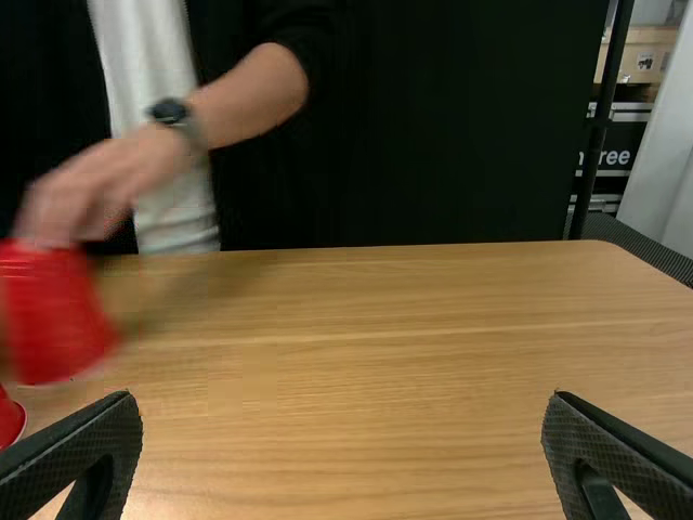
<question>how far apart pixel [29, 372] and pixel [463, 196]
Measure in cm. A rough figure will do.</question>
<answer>76</answer>
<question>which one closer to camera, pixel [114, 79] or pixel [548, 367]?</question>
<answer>pixel [548, 367]</answer>
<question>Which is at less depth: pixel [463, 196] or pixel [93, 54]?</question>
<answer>pixel [93, 54]</answer>
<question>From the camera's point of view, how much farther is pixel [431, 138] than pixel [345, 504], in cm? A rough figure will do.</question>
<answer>53</answer>
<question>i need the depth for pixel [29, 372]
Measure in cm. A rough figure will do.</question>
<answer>35</answer>
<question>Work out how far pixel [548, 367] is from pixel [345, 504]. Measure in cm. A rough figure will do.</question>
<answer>23</answer>
